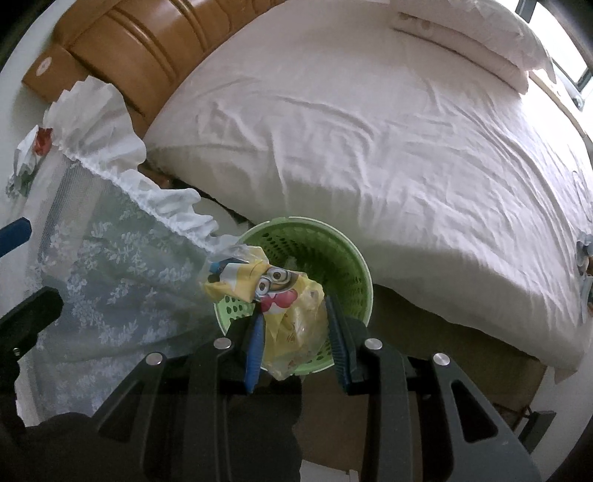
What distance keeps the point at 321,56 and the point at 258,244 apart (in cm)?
58.8

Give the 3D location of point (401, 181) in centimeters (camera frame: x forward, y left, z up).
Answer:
(40.1, -20.8, 12.3)

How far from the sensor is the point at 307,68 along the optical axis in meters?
0.503

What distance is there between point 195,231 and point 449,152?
561mm

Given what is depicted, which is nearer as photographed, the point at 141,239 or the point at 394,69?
the point at 141,239

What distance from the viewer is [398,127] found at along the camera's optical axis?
1.419 feet

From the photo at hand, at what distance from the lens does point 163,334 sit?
16.69 inches

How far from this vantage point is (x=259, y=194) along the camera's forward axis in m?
0.457

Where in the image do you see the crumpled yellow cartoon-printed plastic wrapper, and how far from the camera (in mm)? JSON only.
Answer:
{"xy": [281, 307], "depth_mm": 100}

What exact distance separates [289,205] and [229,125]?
10.15 inches

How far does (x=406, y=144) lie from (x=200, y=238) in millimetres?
462

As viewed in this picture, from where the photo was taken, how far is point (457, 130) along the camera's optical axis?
1.356 feet

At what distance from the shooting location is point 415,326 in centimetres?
78.1

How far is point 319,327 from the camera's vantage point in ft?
0.357

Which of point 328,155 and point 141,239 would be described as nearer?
point 141,239

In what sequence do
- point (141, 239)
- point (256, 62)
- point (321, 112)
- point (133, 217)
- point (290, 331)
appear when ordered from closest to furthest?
point (290, 331) → point (133, 217) → point (141, 239) → point (321, 112) → point (256, 62)

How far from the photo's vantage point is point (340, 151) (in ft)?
1.415

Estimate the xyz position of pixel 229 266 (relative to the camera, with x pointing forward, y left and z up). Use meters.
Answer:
(0.109, 0.032, -0.010)
